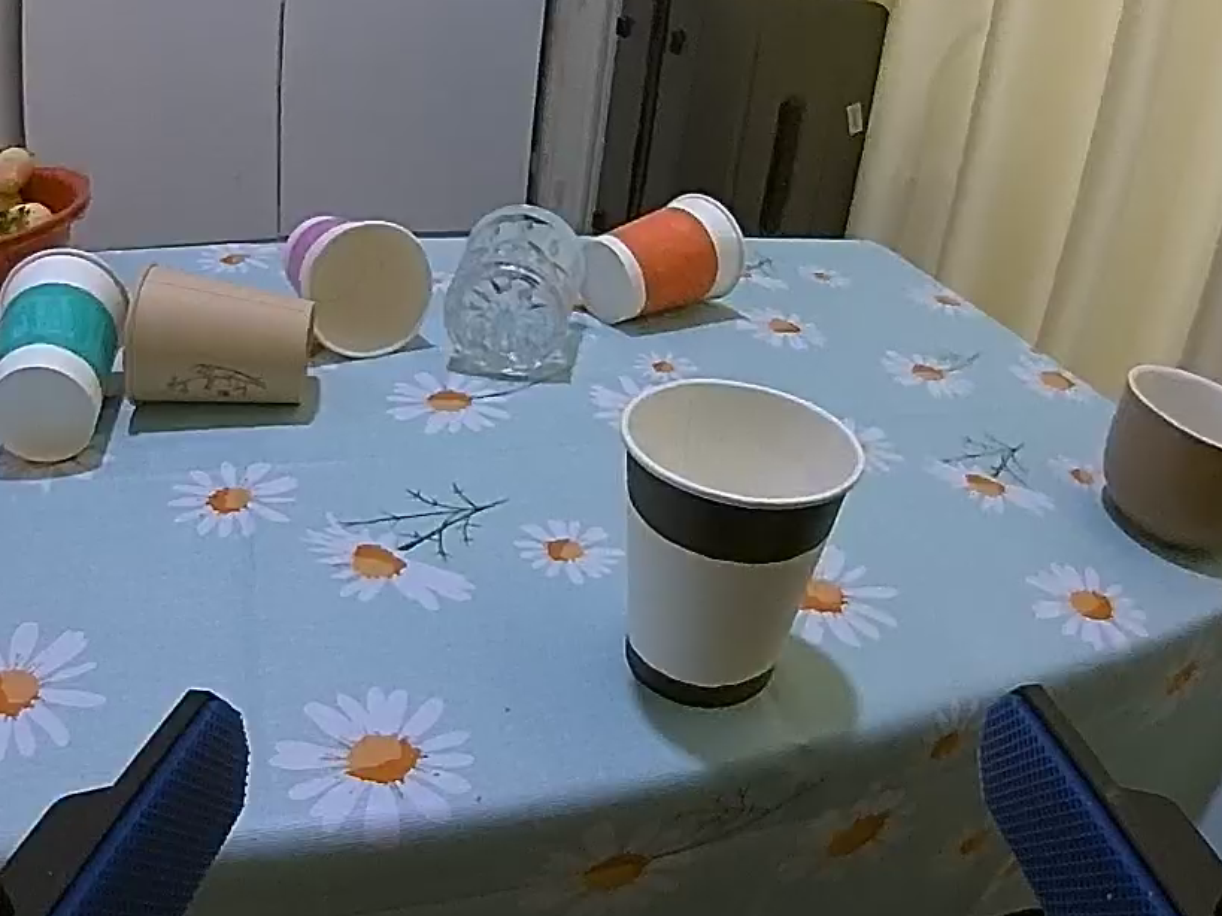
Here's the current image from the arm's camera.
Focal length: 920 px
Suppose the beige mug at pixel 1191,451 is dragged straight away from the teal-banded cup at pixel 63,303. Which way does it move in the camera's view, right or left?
right

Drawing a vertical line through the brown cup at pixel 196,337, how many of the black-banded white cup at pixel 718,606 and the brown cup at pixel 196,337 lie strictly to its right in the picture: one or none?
one

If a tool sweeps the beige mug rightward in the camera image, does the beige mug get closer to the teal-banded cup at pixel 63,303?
no

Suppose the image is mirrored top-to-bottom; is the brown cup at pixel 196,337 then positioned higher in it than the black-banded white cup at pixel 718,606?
no

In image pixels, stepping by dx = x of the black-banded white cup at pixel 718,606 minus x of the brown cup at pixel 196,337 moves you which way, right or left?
right

